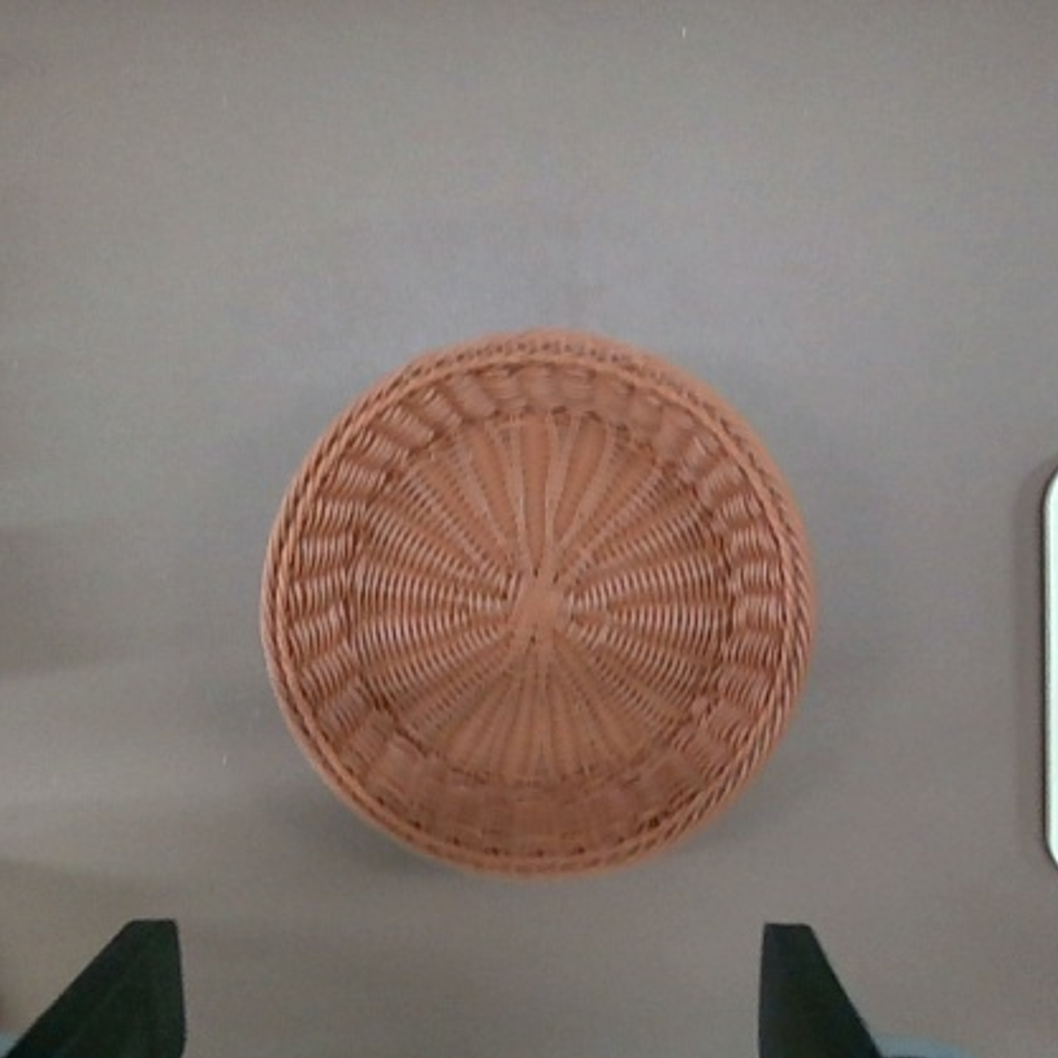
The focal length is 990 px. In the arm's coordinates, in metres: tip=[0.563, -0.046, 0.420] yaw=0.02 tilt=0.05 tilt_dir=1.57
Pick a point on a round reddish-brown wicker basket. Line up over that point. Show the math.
Round reddish-brown wicker basket: pixel (541, 594)
Going straight down, the gripper lands at: (526, 628)
Offset right in the image ≈ 0.008 m
Offset up in the image ≈ 0.019 m
Image right, in the arm's axes = (cos(yaw), sin(yaw)) = (cos(0.02), sin(0.02)) = (1.000, 0.020)
Image up, in the arm's axes = (-sin(yaw), cos(yaw)) = (-0.020, 1.000)
Move = offset right × image right + offset up × image up = 0.008 × (1.000, 0.020) + 0.019 × (-0.020, 1.000) = (0.008, 0.019) m
Goal = tip + move = (0.563, -0.046) + (0.008, 0.019) = (0.571, -0.027) m
Length of the move = √(0.008² + 0.019²) = 0.021 m
Lined up before moving (within 0.02 m)? 0.021 ≥ 0.02, so no
